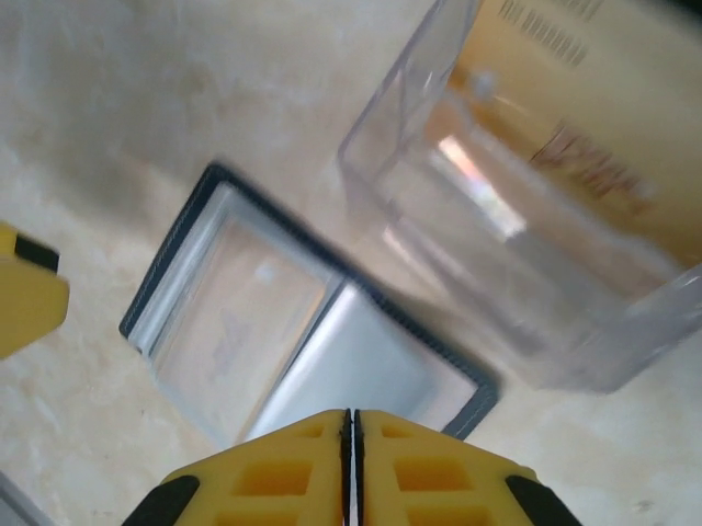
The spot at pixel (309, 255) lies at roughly 0.179 metres from the camera.
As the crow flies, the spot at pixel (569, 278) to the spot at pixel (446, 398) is 0.063 metres.
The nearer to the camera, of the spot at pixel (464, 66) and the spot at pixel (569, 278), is the spot at pixel (464, 66).
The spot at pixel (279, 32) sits 0.189 metres from the camera.
